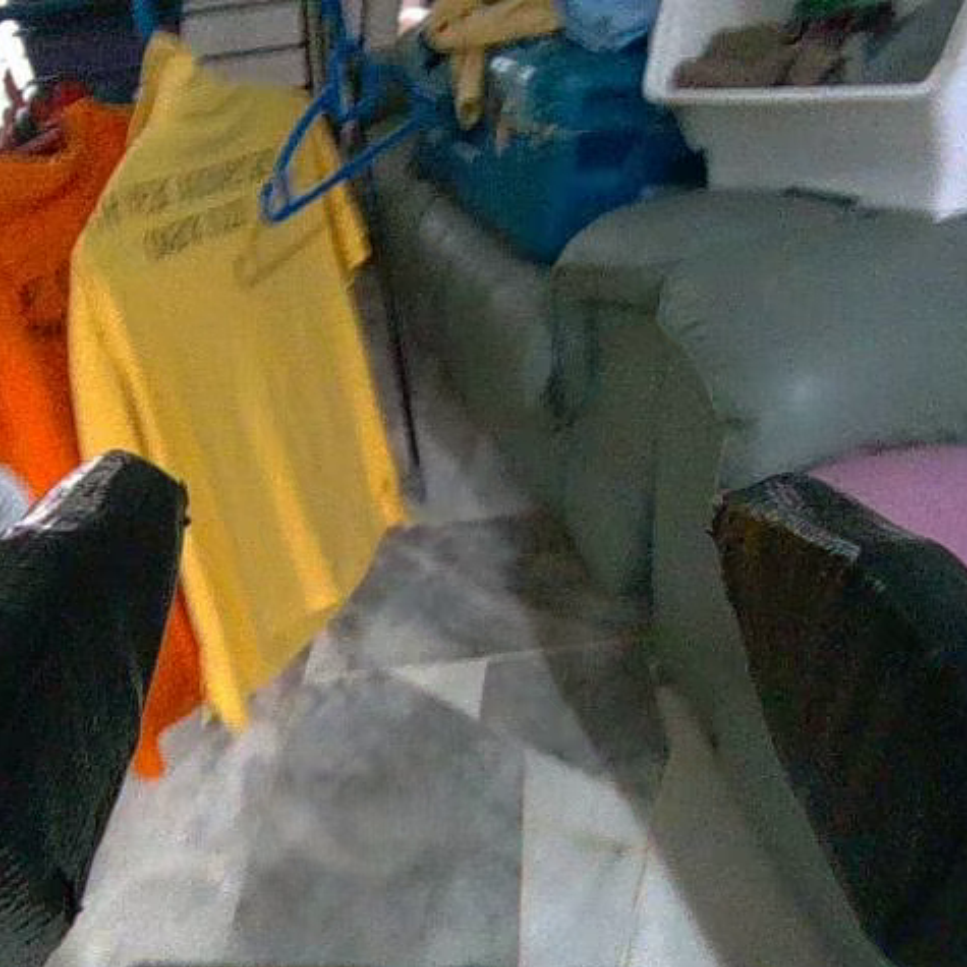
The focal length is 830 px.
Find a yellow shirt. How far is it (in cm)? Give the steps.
Location: (212, 387)
Edge pixels: (183, 44), (269, 679)
Size in pixels = sqrt((269 - 183)^2 + (679 - 44)^2) = 641 px
Actual size: about 61.6 cm
Distance = focal length * actual size / size in pixels = 830 * 61.6 / 641 = 79.8 cm
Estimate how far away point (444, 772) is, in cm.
95.9
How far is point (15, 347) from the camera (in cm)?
66.6
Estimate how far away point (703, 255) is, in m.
0.806
